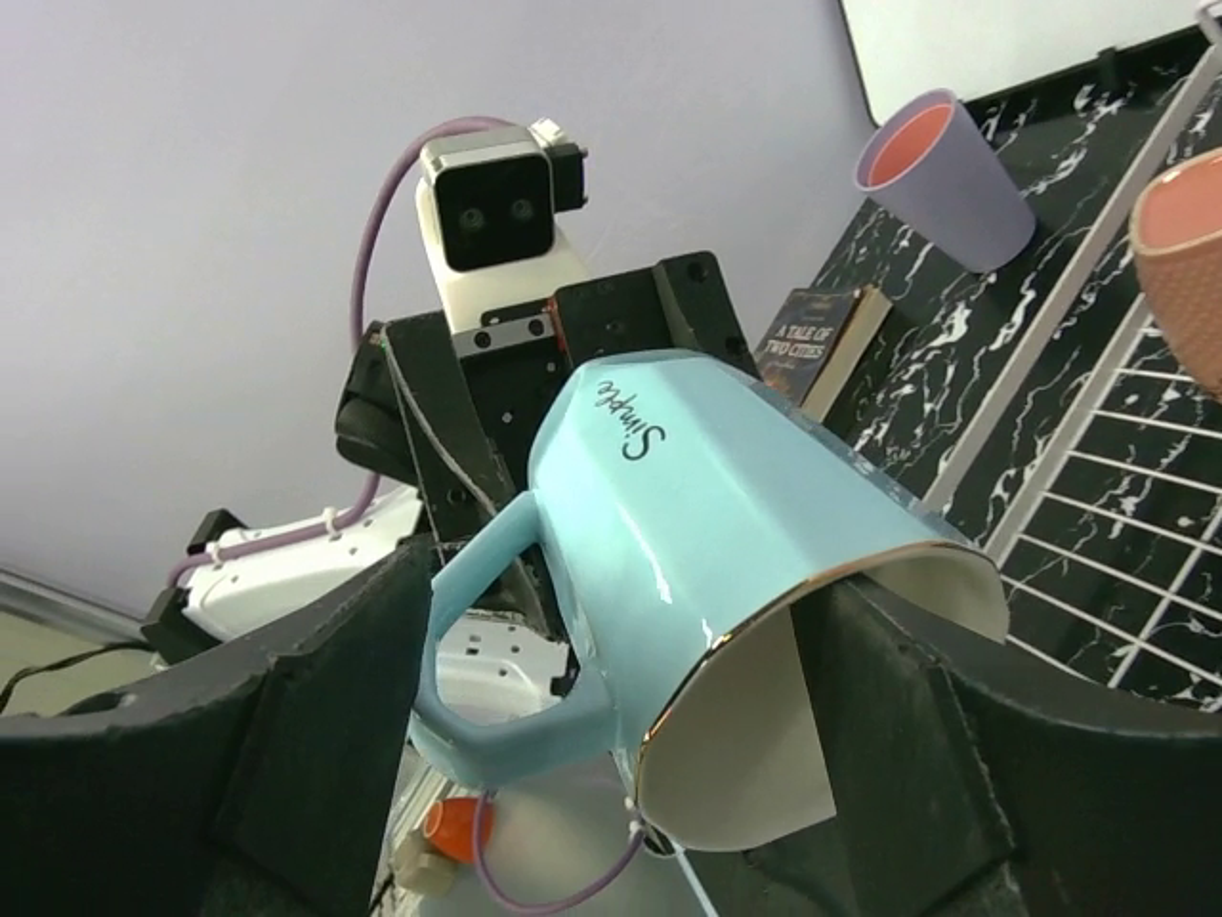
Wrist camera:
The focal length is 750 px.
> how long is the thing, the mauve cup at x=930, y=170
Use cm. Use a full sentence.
End to end, the mauve cup at x=930, y=170 spans about 14.5 centimetres.
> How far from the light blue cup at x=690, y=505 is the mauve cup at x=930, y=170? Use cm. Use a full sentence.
The light blue cup at x=690, y=505 lies at a distance from the mauve cup at x=930, y=170 of about 47.4 centimetres.
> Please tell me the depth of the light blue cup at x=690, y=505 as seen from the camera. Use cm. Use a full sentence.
By my estimate, the light blue cup at x=690, y=505 is 14.9 centimetres from the camera.
